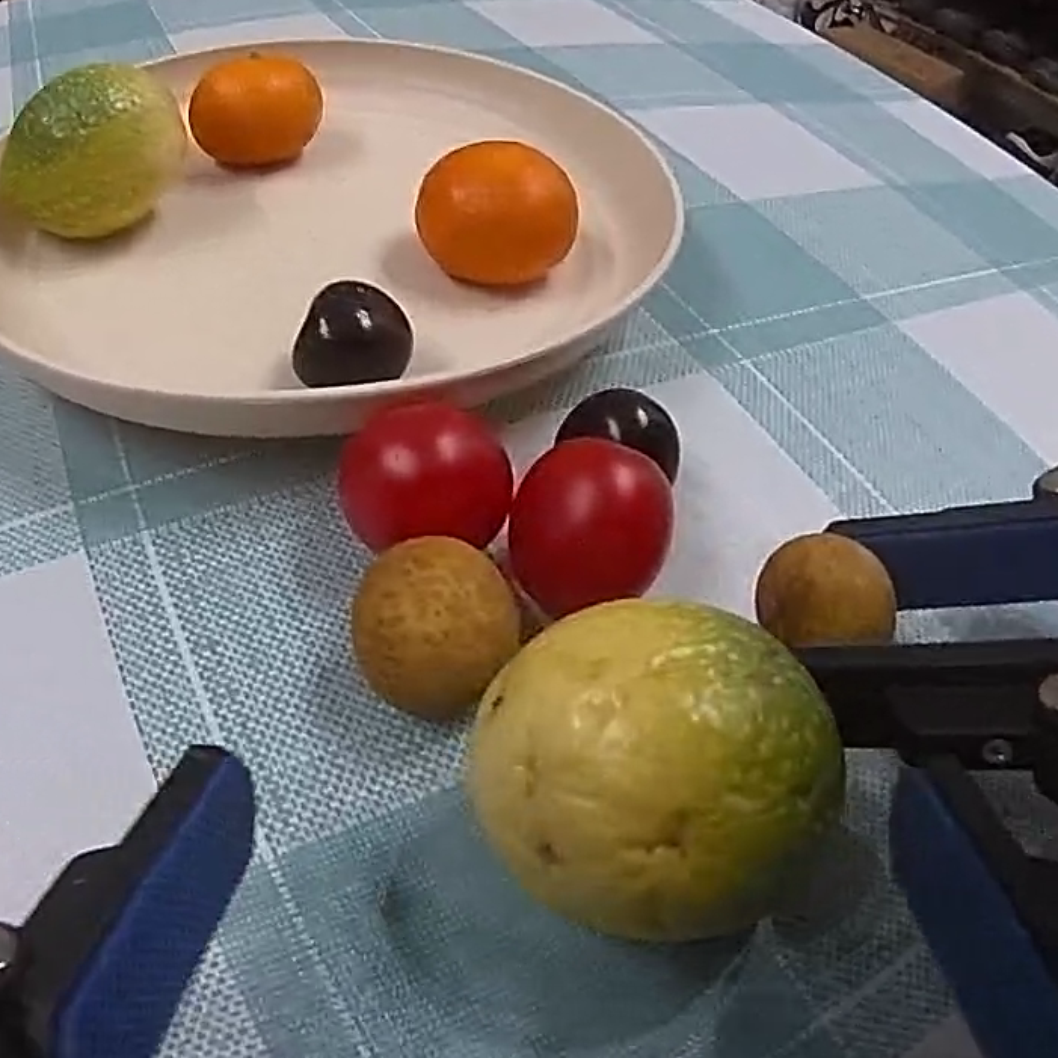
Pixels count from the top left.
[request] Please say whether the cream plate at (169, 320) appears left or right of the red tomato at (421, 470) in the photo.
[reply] left
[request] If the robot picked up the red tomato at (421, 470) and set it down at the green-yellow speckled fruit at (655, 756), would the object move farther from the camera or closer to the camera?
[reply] closer
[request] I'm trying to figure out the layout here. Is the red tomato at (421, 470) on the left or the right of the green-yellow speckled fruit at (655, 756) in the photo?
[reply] left
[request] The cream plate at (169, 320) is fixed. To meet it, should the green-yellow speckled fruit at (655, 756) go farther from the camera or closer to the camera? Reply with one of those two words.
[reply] farther
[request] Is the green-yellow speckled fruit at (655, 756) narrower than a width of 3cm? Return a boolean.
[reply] false
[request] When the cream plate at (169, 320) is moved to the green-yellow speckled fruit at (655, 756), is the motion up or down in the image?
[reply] down
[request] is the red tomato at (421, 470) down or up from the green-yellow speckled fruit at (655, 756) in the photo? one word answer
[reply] up
